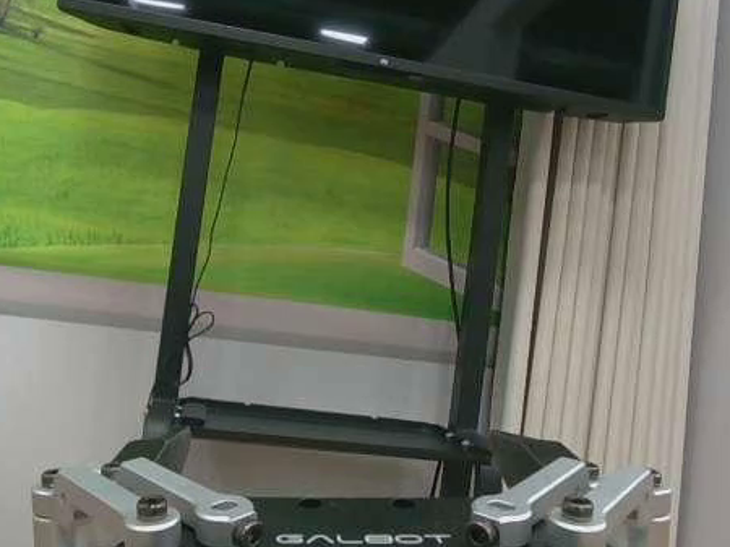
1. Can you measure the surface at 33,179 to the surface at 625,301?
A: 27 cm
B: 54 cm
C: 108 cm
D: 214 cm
C: 108 cm
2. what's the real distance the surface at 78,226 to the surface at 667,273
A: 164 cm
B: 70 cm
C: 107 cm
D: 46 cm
C: 107 cm
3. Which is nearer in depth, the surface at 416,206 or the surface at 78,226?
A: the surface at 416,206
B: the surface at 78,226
B: the surface at 78,226
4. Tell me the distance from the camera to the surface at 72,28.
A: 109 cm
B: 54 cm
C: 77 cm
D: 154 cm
A: 109 cm
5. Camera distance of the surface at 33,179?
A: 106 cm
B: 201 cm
A: 106 cm
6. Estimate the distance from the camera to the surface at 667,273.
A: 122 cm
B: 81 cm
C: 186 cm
A: 122 cm
